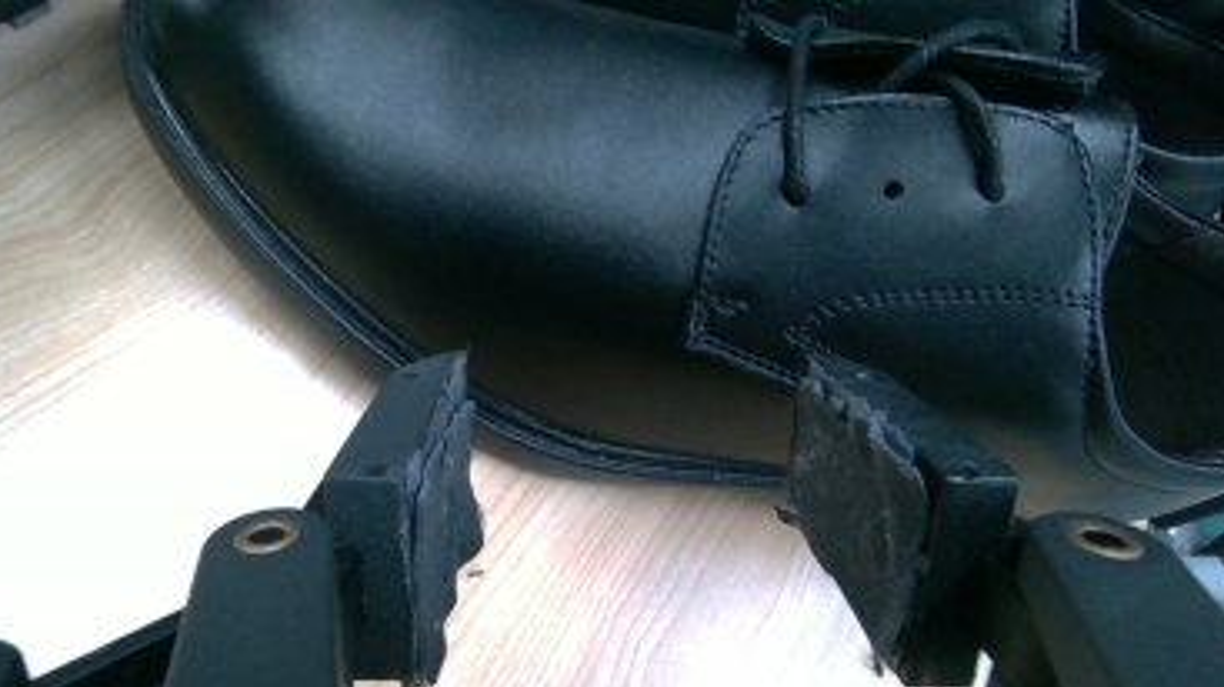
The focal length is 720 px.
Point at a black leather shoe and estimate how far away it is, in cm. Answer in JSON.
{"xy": [548, 185], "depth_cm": 14.1}
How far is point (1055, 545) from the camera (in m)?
0.068
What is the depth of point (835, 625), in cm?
19.9
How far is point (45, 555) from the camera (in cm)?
13.9
